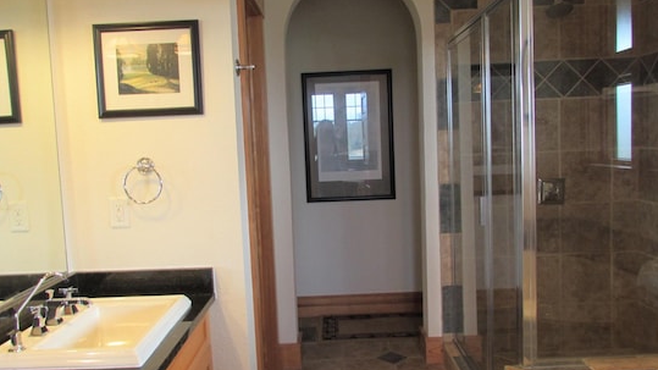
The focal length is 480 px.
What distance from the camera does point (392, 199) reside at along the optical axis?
3.84 metres

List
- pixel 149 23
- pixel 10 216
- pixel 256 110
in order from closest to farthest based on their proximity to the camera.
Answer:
pixel 10 216
pixel 149 23
pixel 256 110

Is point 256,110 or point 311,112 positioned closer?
point 256,110

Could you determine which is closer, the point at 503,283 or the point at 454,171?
the point at 503,283

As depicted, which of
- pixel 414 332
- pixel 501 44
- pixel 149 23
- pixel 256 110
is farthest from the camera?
pixel 414 332

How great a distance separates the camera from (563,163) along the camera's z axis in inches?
106

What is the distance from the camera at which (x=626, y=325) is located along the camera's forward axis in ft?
8.77

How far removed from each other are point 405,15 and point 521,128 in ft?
6.70

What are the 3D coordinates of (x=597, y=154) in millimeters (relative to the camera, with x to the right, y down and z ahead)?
(1498, -170, 2748)

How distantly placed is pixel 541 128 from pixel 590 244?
730 millimetres

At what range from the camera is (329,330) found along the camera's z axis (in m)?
3.59

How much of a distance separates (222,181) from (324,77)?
2.05 meters

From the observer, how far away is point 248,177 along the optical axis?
2.14 meters

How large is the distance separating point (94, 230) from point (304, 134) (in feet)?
6.85

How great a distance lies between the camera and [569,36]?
102 inches

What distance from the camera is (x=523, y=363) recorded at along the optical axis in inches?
80.7

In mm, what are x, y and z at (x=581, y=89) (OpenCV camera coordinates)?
(1387, -523, 2701)

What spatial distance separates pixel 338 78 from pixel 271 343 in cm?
202

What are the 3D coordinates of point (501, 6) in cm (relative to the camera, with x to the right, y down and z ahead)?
(77, -79, 218)

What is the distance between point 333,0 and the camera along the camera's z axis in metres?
3.72

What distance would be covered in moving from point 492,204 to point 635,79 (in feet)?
3.58

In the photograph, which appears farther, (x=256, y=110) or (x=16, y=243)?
(x=256, y=110)

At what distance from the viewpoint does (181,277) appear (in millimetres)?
1896
